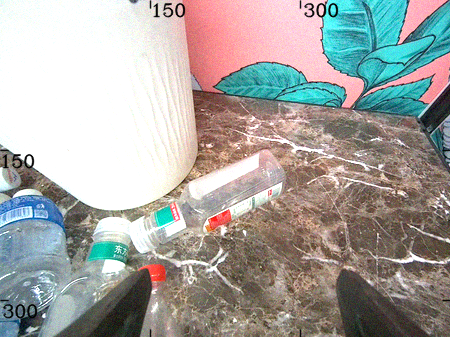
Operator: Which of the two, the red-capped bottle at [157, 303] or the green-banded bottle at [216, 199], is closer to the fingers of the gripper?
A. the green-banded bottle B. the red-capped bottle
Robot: A
